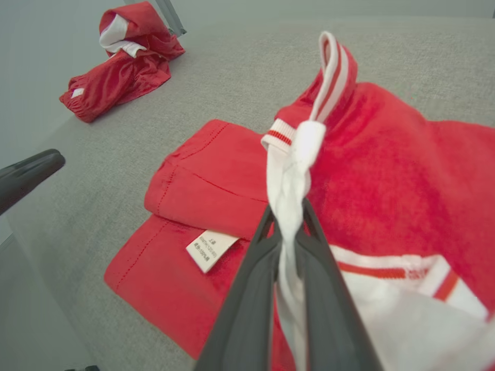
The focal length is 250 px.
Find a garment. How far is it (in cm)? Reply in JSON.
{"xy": [137, 41], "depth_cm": 32.8}
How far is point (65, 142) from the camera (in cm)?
35.0
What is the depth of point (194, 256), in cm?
16.2
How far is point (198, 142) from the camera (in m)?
0.22
